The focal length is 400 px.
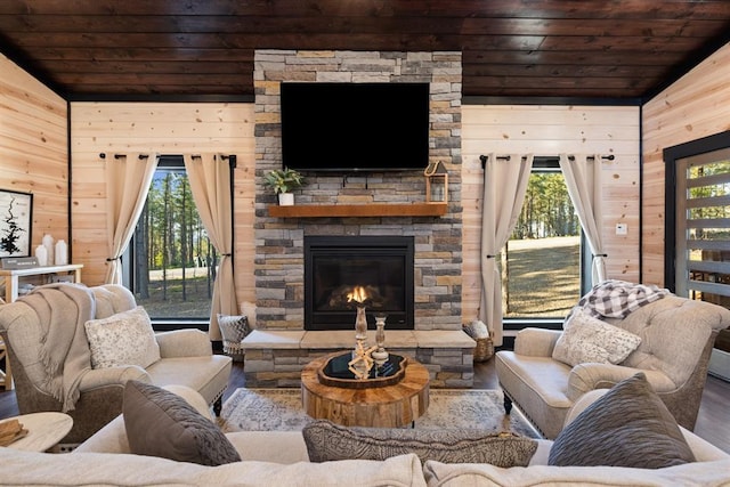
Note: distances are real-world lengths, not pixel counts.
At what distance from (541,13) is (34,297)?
13.6 ft

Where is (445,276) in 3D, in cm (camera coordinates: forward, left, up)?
(387, -78, -32)

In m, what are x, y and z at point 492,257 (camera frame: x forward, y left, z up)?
(4.36, -1.39, -0.15)

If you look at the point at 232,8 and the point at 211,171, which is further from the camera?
the point at 211,171

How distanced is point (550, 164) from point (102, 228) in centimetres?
507

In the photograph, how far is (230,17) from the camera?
3357 mm

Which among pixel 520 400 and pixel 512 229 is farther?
pixel 512 229

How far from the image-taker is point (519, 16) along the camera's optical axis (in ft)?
10.9

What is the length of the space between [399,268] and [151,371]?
2.26 meters

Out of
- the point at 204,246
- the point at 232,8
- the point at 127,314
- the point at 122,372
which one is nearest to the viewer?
the point at 122,372

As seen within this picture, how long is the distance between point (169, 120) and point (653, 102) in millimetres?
5252

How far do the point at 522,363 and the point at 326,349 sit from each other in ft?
5.25

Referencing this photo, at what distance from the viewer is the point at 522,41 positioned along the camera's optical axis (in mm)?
3621

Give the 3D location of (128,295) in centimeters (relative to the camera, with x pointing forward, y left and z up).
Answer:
(296, 176, -39)

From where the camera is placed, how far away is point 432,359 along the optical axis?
346 cm

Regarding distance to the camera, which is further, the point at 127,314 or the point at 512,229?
the point at 512,229

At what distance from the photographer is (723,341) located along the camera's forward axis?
3584 millimetres

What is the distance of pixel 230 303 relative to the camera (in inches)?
171

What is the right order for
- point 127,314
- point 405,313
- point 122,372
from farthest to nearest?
point 405,313, point 127,314, point 122,372

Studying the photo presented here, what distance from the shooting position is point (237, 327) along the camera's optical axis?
401cm

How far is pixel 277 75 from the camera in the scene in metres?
3.79

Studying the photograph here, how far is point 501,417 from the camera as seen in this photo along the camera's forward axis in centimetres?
285

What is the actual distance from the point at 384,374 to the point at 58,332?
6.19ft
